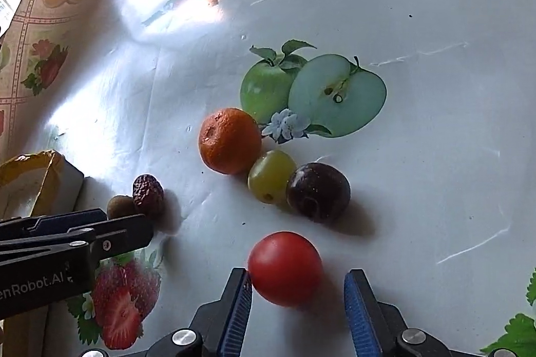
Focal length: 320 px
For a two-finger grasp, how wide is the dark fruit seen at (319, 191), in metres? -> I'd estimate 0.027 m.
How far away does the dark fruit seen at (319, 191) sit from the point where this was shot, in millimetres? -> 133 mm or so.
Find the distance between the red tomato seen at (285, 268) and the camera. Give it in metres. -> Estimated at 0.115 m.
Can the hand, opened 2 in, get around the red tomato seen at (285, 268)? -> Yes.
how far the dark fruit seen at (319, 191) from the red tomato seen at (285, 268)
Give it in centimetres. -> Around 3.6 cm, point to point.
